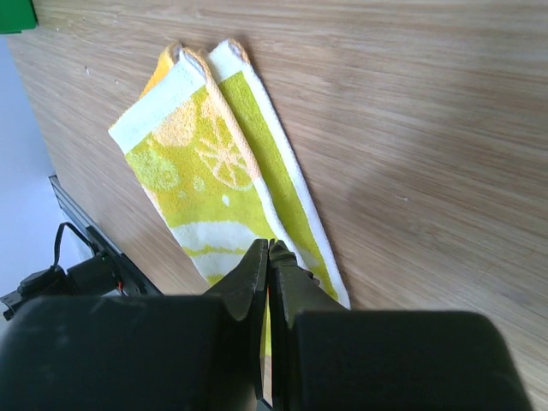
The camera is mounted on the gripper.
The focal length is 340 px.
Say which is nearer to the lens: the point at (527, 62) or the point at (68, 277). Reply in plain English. Of the point at (68, 277) and the point at (527, 62), the one nearer the lens is the point at (527, 62).
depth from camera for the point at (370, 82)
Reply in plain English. Along the camera's viewing axis, the point at (370, 82) is 12.0 cm out.
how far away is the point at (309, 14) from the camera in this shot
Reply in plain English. The camera sees the point at (309, 14) at a depth of 12.7 cm.
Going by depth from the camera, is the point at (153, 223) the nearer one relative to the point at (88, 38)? no
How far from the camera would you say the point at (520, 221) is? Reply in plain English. The scene depth at the point at (520, 221) is 10.3 cm.
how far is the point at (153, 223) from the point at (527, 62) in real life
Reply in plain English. The estimated distance from the point at (153, 223) to the point at (527, 62) is 32.8 cm.
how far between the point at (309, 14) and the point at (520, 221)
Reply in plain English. The actual distance between the point at (309, 14) and the point at (520, 221) is close to 10.3 cm.
